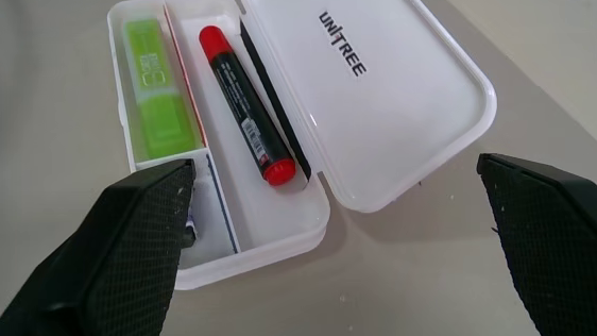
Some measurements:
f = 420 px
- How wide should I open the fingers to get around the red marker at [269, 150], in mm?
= 18
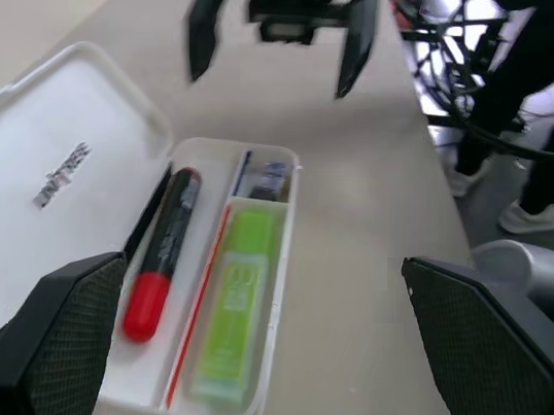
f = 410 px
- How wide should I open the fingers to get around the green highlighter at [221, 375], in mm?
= 24
